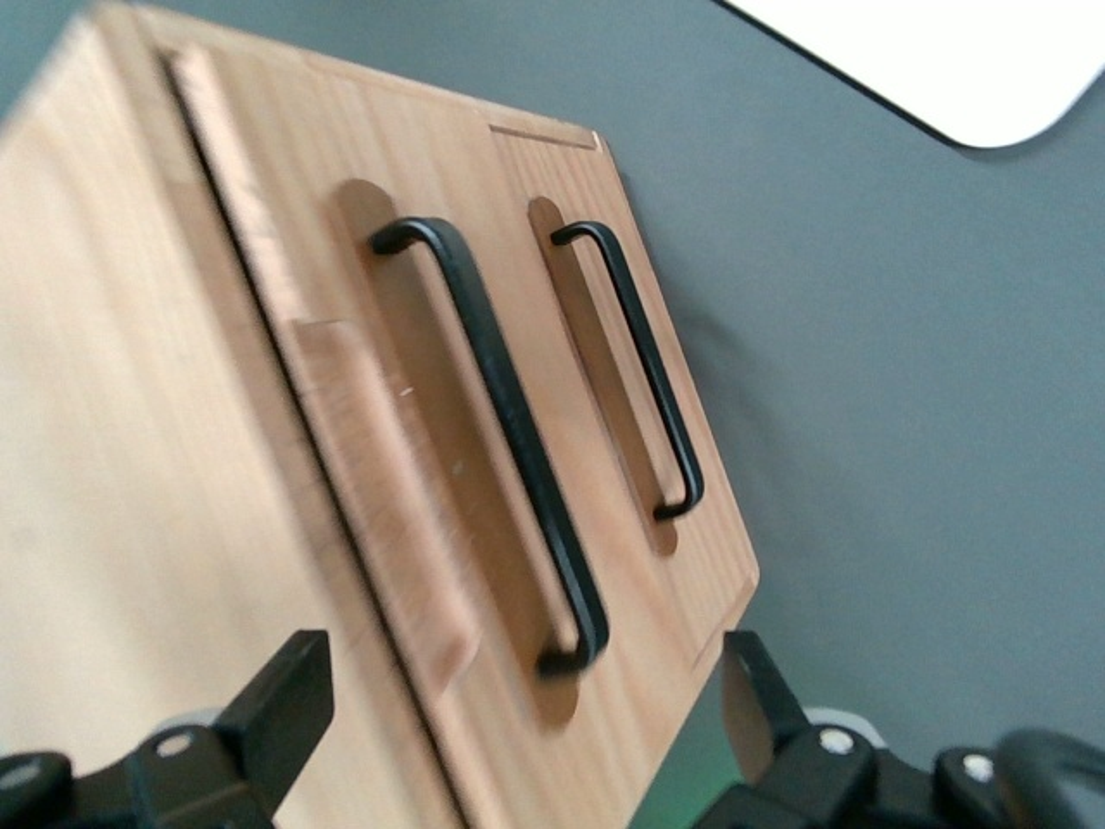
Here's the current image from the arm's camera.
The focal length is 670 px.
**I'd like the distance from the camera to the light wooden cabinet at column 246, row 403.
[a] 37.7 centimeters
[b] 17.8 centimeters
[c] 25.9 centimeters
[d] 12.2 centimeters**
b

